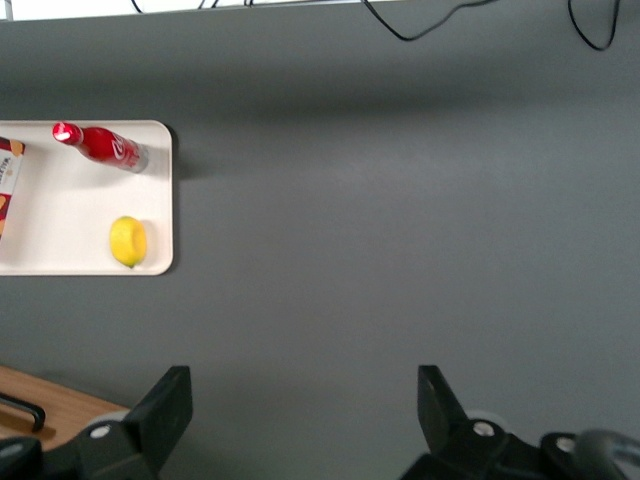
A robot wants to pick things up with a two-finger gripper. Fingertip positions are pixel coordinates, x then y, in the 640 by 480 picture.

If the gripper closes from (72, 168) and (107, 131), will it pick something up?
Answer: No

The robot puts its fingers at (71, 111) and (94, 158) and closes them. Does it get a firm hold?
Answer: Yes

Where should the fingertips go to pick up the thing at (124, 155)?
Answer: [[53, 150], [89, 113]]

